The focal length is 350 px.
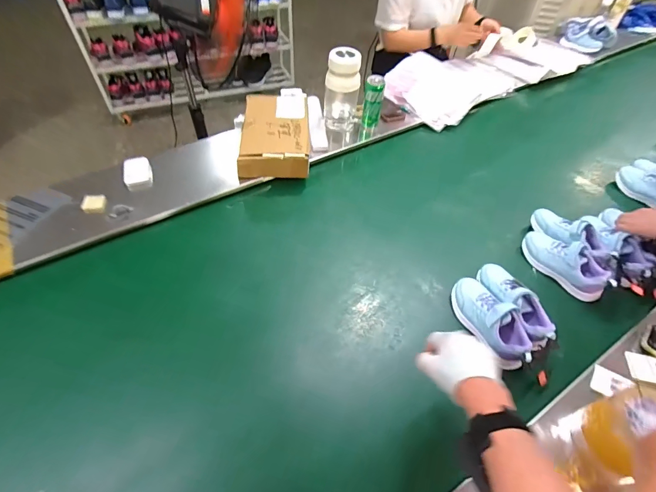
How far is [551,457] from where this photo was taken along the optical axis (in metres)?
0.58

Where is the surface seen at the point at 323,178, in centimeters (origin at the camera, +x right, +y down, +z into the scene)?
(-1.1, -18.2, 95.0)

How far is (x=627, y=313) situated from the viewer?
0.72m

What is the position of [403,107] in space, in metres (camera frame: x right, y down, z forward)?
(0.234, -0.433, 1.101)

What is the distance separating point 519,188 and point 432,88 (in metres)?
0.41

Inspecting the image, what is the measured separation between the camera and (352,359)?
0.66 metres

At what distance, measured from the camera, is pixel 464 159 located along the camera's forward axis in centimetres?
105.3

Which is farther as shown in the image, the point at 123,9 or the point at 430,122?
the point at 123,9

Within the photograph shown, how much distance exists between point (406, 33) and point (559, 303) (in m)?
1.02

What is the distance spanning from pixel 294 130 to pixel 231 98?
1.32 metres

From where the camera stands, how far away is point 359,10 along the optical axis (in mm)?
1837

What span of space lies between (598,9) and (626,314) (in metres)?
1.43

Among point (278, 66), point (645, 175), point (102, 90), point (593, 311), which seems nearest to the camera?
point (593, 311)

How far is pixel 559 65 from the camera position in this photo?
121.8 centimetres

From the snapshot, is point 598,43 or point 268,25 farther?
point 268,25

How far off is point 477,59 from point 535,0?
1.481ft

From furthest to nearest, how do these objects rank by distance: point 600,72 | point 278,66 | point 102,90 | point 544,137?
point 278,66 → point 102,90 → point 600,72 → point 544,137

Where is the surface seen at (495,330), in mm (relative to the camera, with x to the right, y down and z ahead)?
(302, 152, 635)

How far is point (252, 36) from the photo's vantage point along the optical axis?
5.738 feet

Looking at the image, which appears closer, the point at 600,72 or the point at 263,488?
the point at 263,488

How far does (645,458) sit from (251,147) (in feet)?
2.90

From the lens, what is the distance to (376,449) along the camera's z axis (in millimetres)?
565

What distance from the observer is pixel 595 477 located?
20.72 inches
